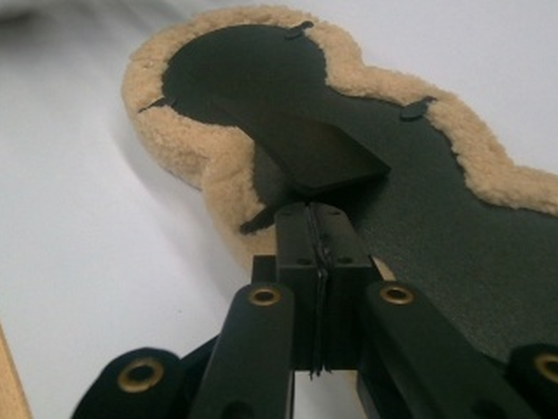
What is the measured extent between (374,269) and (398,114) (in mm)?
122

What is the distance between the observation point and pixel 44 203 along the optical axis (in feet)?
0.627

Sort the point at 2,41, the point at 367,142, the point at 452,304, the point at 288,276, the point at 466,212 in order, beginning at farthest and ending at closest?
the point at 2,41 → the point at 367,142 → the point at 466,212 → the point at 452,304 → the point at 288,276

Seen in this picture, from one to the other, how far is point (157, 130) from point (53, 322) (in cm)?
9.5

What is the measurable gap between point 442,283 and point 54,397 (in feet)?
0.481

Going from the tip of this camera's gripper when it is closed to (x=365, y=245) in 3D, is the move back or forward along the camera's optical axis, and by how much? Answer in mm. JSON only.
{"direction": "forward", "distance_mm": 25}

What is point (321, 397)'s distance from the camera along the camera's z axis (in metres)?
0.138

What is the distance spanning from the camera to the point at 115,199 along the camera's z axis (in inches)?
7.50

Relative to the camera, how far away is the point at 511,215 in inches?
5.84

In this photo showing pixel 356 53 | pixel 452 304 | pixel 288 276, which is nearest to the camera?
pixel 288 276

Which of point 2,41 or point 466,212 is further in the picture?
point 2,41

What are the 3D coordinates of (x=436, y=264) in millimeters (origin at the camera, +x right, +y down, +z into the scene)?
(58, 20, 140)

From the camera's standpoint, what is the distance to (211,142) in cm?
16.9

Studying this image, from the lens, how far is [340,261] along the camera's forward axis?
78mm

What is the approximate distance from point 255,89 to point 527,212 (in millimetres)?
134

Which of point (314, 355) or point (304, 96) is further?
point (304, 96)

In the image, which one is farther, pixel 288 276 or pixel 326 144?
pixel 326 144

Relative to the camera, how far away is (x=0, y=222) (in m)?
0.185

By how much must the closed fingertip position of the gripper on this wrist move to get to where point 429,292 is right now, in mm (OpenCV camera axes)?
(40, 20, 8)

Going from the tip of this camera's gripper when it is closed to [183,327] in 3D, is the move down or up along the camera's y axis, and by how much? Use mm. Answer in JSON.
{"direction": "down", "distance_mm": 42}

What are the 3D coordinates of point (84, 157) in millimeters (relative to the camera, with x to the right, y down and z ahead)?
(-107, -28, 207)

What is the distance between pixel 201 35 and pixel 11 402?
0.205 m

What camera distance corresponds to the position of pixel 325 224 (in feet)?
0.307

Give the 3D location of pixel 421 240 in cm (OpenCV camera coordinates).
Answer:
(5.4, 1.2, 14.6)

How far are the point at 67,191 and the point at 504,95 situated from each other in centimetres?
25.4

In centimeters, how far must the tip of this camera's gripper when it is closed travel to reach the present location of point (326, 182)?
2.7

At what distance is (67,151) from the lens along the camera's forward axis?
210mm
